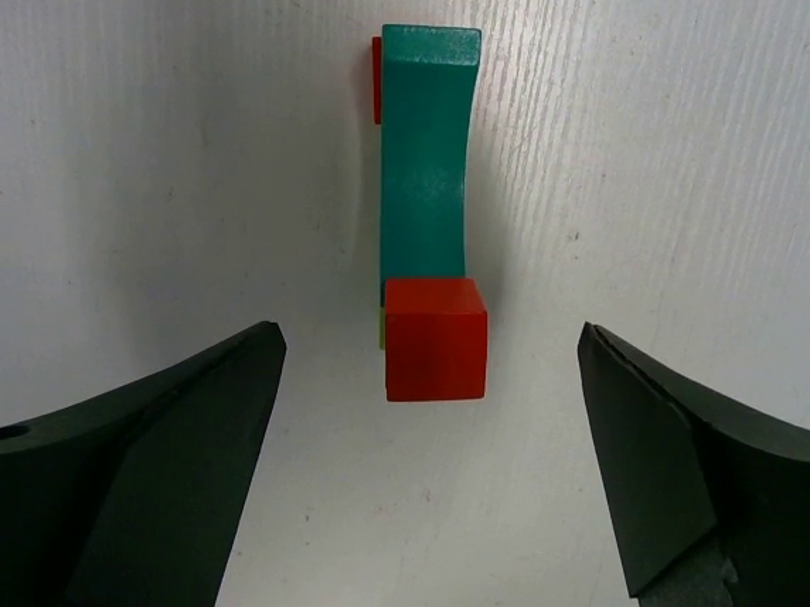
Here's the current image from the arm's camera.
depth reading for the long teal block at [429, 70] (inches) = 5.4
fingertip distance (the red block at [435, 317]) (inches) = 0.8
